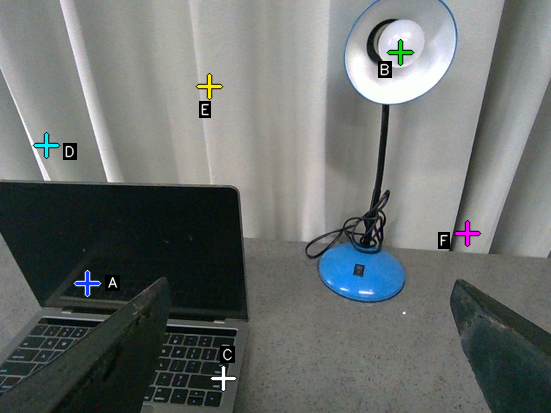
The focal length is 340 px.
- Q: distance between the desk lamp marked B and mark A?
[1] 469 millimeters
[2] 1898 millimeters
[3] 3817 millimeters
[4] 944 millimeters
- [1]
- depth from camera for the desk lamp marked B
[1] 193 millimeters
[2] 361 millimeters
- [2]
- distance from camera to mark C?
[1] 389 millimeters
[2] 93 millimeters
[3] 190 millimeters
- [1]
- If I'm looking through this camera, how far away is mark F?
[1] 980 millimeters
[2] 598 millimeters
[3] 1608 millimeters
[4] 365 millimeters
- [2]
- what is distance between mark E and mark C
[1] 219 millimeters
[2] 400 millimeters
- [2]
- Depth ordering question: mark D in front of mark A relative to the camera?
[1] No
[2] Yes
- [1]
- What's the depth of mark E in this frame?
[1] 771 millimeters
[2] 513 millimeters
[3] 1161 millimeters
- [2]
